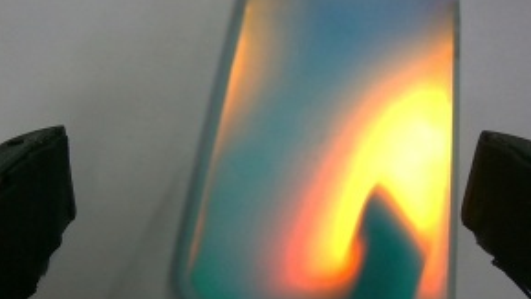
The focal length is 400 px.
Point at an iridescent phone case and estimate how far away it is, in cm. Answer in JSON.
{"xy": [315, 261], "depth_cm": 11.9}
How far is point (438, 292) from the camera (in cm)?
11.6
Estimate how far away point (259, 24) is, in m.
0.148
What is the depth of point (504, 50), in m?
0.145
